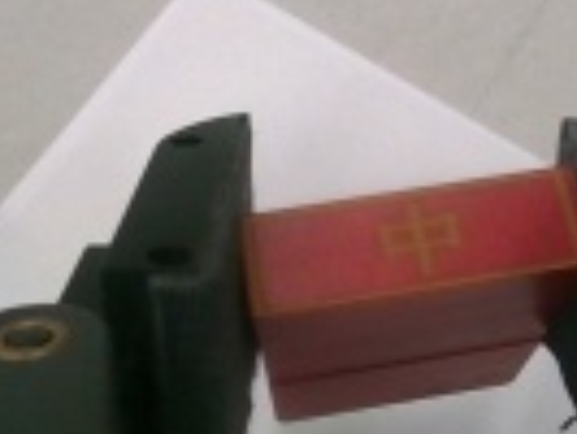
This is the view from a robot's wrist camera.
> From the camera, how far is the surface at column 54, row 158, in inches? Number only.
6.5
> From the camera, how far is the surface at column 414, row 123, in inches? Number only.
6.7
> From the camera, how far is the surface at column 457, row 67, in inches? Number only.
6.9
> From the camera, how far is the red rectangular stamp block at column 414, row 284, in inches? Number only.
3.7
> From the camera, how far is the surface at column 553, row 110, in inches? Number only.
6.8
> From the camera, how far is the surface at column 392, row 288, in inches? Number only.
3.6
